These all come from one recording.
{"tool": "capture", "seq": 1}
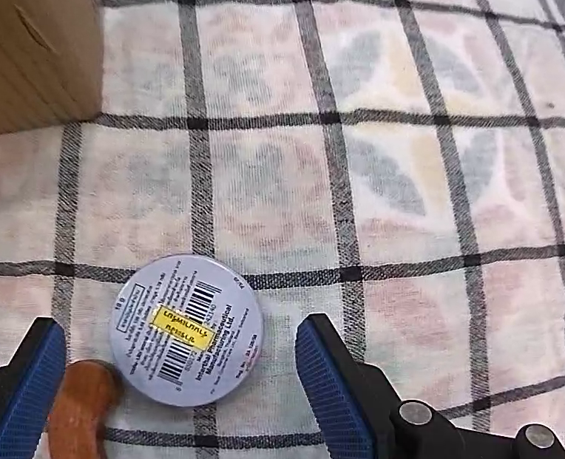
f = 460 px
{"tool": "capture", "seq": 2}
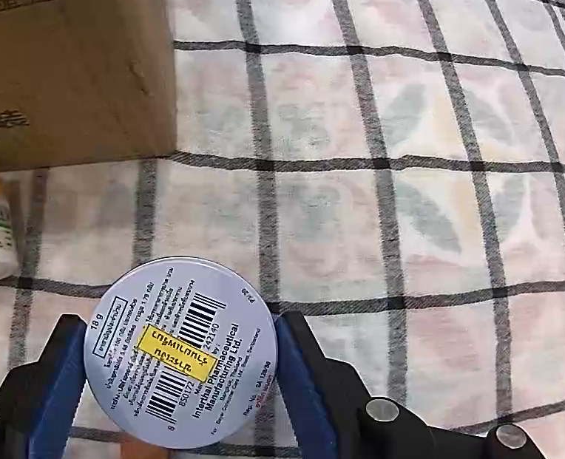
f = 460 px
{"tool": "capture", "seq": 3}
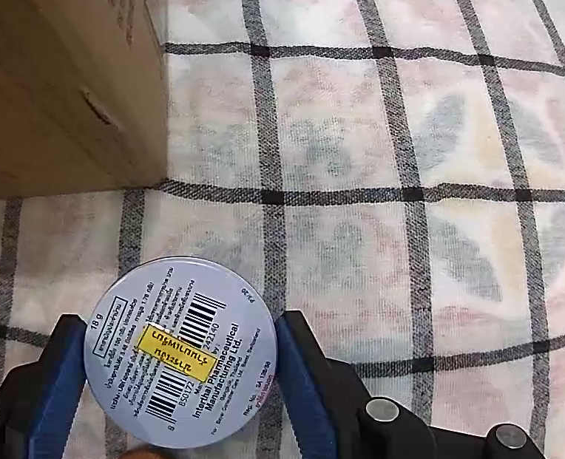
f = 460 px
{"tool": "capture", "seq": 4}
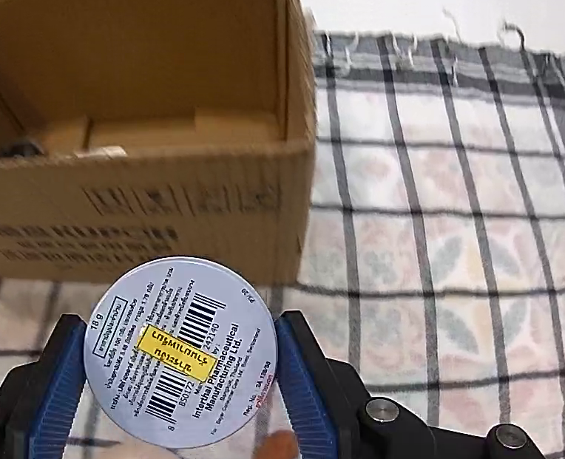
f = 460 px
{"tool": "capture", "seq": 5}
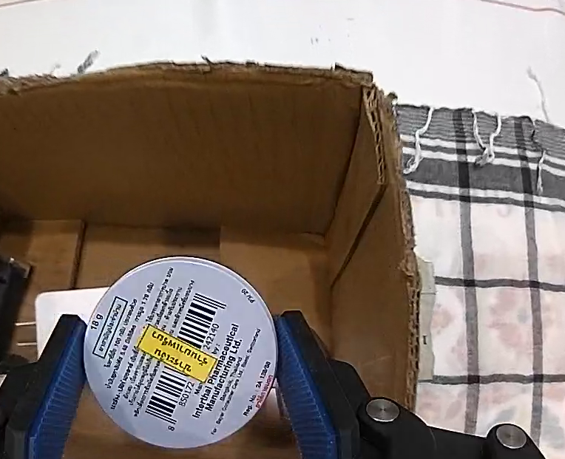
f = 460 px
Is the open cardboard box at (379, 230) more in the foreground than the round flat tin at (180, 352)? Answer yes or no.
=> no
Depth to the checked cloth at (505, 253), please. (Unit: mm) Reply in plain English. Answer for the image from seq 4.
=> The picture puts the checked cloth at (505, 253) at a depth of 309 millimetres.
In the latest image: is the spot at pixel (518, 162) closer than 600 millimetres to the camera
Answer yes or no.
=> yes
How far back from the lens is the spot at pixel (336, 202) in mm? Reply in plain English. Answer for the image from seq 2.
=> The z-distance from the camera to the spot at pixel (336, 202) is 193 millimetres.
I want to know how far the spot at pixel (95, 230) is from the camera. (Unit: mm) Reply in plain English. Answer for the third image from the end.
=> The camera's distance to the spot at pixel (95, 230) comes out to 156 millimetres.
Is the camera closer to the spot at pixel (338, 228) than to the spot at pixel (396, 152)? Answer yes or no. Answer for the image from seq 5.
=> no
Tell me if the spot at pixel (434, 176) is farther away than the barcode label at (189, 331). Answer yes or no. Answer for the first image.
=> yes
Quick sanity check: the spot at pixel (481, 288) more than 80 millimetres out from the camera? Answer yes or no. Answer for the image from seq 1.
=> yes
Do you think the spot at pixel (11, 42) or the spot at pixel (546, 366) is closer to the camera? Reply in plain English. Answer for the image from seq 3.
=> Of the spot at pixel (11, 42) and the spot at pixel (546, 366), the one in front from the camera's view is the spot at pixel (11, 42).
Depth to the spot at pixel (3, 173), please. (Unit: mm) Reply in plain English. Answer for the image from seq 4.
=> The estimated depth of the spot at pixel (3, 173) from the camera is 162 millimetres.
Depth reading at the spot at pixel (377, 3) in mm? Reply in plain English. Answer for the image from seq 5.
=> The spot at pixel (377, 3) has a depth from the camera of 373 millimetres.
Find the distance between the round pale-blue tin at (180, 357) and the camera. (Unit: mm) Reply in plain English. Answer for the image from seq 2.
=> The depth of the round pale-blue tin at (180, 357) is 106 millimetres.
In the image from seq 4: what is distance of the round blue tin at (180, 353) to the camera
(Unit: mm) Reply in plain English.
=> The round blue tin at (180, 353) sits 107 millimetres from the camera.
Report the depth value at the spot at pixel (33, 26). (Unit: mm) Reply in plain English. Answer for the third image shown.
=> The camera is separated from the spot at pixel (33, 26) by 63 millimetres.
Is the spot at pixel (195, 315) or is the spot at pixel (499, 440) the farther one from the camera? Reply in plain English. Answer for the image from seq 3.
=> For the spot at pixel (195, 315) versus the spot at pixel (499, 440), the deeper object is the spot at pixel (195, 315).
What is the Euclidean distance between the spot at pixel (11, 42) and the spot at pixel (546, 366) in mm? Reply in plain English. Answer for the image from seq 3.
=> The real-world distance between the spot at pixel (11, 42) and the spot at pixel (546, 366) is approximately 196 millimetres.
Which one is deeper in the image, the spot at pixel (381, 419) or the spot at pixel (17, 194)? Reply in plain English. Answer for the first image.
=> Of the spot at pixel (17, 194) and the spot at pixel (381, 419), the one farther from the camera is the spot at pixel (17, 194).
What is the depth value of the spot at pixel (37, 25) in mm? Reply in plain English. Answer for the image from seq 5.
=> The estimated depth of the spot at pixel (37, 25) from the camera is 367 millimetres.
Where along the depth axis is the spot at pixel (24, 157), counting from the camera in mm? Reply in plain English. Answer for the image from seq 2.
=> The depth of the spot at pixel (24, 157) is 168 millimetres.
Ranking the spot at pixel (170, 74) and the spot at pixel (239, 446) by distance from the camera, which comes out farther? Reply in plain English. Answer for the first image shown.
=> Looking at the spot at pixel (170, 74) and the spot at pixel (239, 446), the one further back is the spot at pixel (170, 74).
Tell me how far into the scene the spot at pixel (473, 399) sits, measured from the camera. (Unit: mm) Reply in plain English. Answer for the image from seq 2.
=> The z-distance from the camera to the spot at pixel (473, 399) is 178 millimetres.
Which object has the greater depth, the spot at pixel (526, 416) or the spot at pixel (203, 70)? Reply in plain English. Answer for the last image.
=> Of the spot at pixel (526, 416) and the spot at pixel (203, 70), the one sitting further away is the spot at pixel (526, 416).
